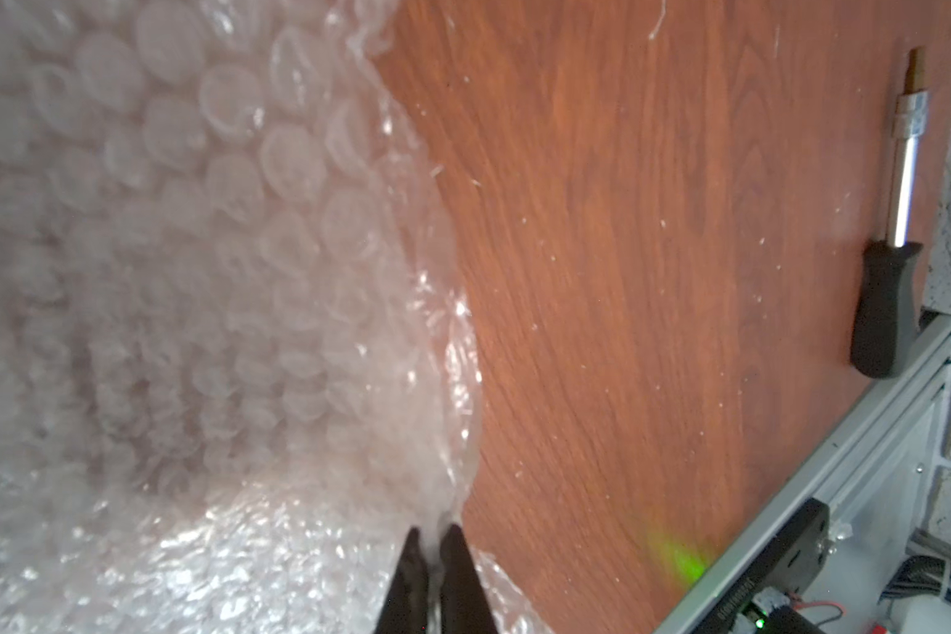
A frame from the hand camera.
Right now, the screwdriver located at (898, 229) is 33 cm from the gripper tips.
